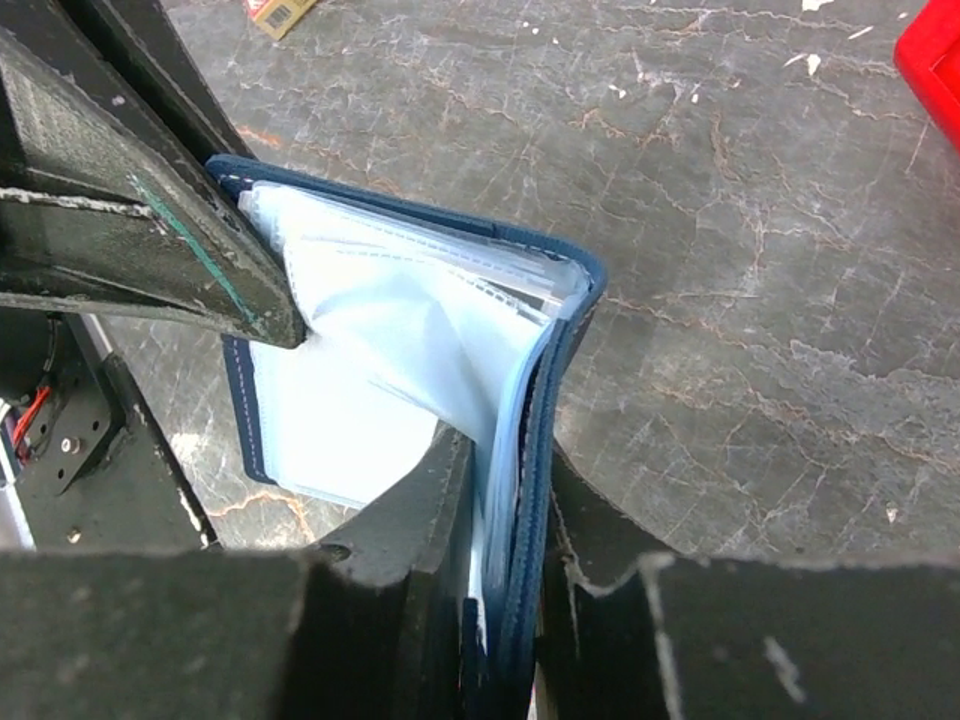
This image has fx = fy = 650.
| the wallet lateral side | left |
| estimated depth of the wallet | 12.0 centimeters |
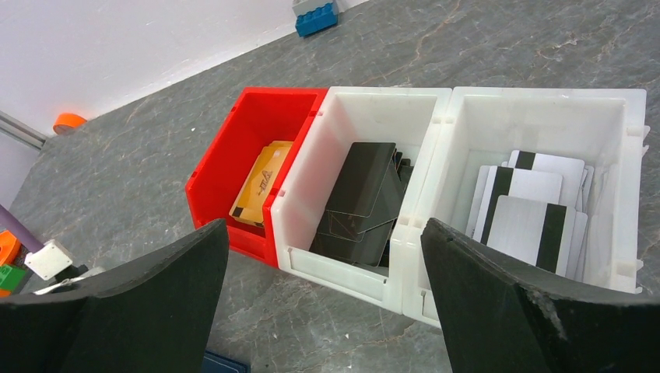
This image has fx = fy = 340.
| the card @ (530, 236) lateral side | right |
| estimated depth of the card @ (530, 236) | 25.5 centimeters |
